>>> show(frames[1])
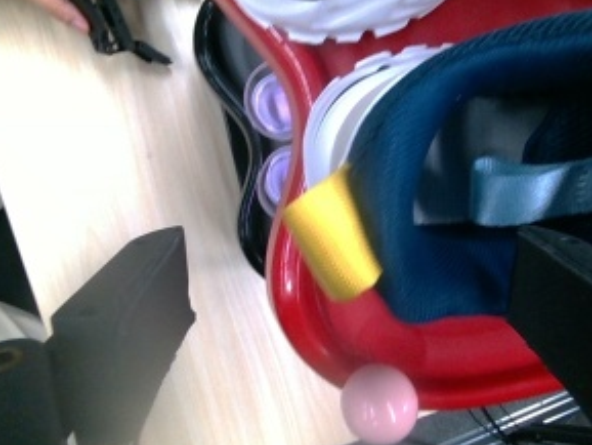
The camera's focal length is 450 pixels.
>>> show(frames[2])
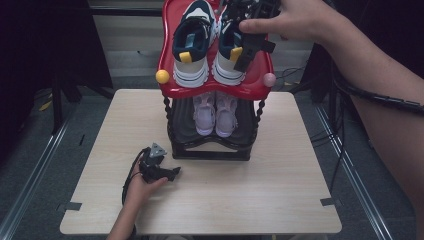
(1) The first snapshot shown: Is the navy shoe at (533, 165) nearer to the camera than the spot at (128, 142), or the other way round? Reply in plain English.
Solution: Between the navy shoe at (533, 165) and the spot at (128, 142), the nearer to the camera turns out to be the navy shoe at (533, 165).
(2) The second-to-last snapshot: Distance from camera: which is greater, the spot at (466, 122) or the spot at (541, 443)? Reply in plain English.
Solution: Of the spot at (466, 122) and the spot at (541, 443), the more distant from the viewpoint is the spot at (541, 443).
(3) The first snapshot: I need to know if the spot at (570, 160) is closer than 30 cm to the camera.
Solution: Yes.
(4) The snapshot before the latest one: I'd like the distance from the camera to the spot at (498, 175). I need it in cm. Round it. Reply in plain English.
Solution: The range from the camera to the spot at (498, 175) is 12 cm.
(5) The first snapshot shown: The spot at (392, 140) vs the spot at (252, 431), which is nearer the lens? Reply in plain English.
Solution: Of the spot at (392, 140) and the spot at (252, 431), the shallower in depth is the spot at (392, 140).
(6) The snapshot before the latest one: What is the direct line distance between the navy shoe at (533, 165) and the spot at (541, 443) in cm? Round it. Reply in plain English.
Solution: The vector from the navy shoe at (533, 165) to the spot at (541, 443) has a length of 143 cm.
